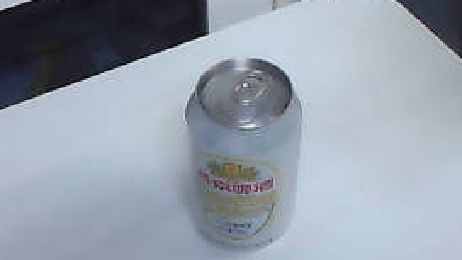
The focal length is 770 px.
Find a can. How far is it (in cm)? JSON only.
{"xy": [242, 111], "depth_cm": 41.7}
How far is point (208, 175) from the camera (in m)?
0.437
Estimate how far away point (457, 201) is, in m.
0.526
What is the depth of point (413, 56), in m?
0.630
